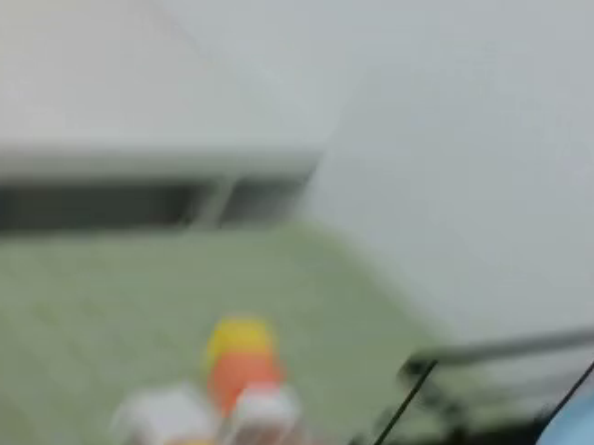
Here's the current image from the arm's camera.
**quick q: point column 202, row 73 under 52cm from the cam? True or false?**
false

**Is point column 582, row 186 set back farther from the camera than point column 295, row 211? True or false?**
false

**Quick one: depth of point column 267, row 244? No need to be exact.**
It's about 88cm away.

